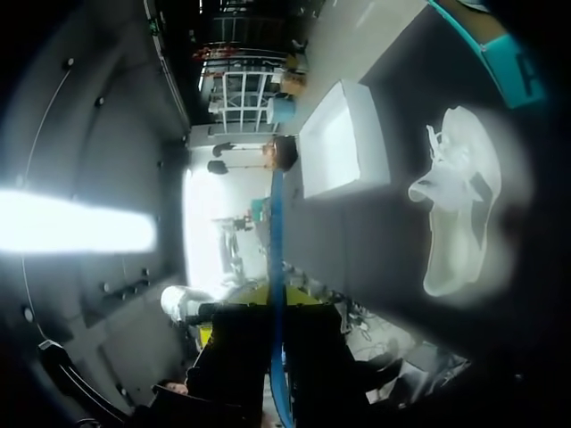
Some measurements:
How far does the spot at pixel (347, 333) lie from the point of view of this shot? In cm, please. approx. 184.6 cm
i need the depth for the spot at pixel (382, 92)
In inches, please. approx. 14.1 in
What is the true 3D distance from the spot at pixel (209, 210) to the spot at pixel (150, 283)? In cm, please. approx. 226.1 cm
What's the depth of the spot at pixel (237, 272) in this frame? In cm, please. approx. 150.3 cm
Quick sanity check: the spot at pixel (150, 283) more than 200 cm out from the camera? yes
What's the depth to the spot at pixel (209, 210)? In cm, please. approx. 441.5 cm
